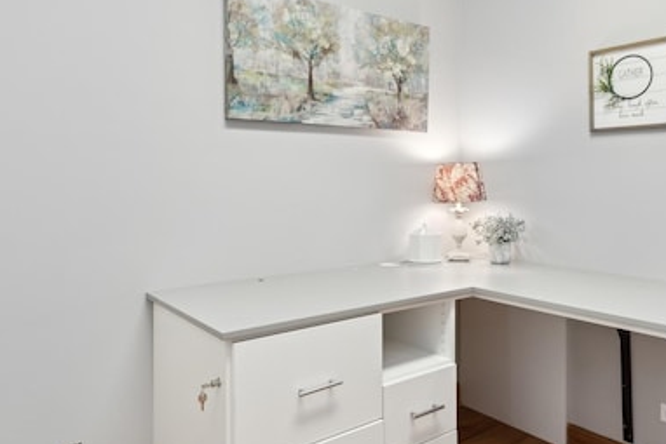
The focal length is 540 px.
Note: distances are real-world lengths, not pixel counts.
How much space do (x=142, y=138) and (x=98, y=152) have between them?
138mm

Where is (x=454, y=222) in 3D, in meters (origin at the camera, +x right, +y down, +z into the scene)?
(0.61, 0.00, 2.61)

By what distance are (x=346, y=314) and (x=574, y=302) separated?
2.27 ft

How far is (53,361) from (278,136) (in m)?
1.02

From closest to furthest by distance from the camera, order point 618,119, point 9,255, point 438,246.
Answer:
point 9,255 < point 618,119 < point 438,246

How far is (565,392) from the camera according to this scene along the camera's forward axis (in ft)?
7.32

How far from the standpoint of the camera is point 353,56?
2203 mm

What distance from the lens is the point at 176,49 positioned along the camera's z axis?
1.85 m

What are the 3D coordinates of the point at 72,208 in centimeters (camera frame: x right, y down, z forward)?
(-78, -5, 172)

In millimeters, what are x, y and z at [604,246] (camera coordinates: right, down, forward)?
(1082, 96, 2052)

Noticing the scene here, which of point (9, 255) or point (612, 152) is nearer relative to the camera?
point (9, 255)

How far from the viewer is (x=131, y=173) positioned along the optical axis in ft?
5.93

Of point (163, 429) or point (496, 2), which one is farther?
point (496, 2)

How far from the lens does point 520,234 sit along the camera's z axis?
236cm

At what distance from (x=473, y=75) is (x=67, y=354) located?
2.01 meters

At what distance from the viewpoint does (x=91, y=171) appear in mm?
1739

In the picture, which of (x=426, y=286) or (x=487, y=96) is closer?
(x=426, y=286)

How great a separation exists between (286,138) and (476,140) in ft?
3.25

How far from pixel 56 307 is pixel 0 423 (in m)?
0.33

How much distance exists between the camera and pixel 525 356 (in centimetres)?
237

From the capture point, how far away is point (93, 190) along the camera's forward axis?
1.75 metres

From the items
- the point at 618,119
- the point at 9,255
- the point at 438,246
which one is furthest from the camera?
the point at 438,246

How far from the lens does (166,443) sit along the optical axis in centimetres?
179
